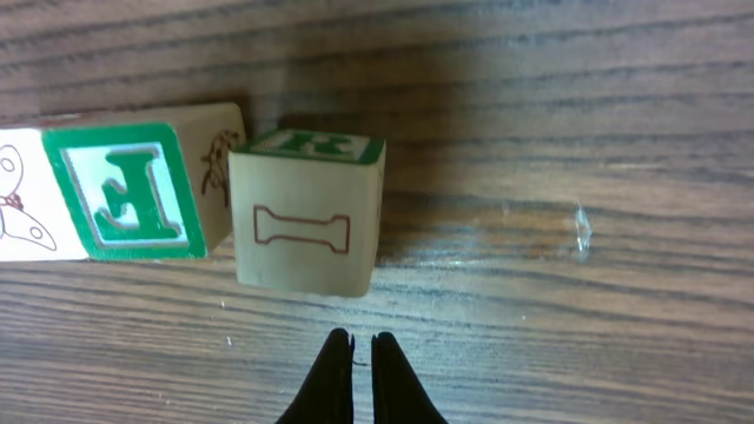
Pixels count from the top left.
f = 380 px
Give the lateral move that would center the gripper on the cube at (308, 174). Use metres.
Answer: Looks like 0.013 m left.
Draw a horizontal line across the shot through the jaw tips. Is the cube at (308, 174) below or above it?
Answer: In the shot, the cube at (308, 174) is above the jaw tips.
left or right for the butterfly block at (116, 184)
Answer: That's left.
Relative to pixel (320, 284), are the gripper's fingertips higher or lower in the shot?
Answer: The gripper's fingertips are lower in the shot.
